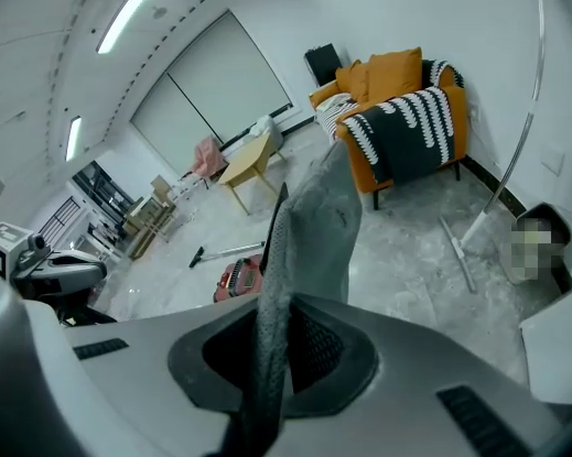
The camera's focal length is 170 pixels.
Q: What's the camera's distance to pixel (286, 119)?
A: approx. 109.5 in
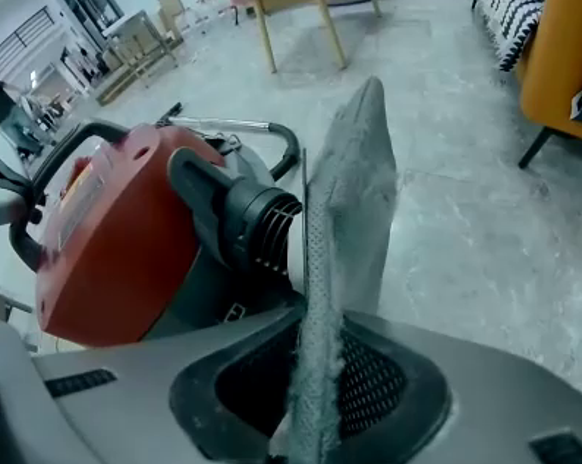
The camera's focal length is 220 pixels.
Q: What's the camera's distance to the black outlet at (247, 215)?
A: approx. 4.9 in
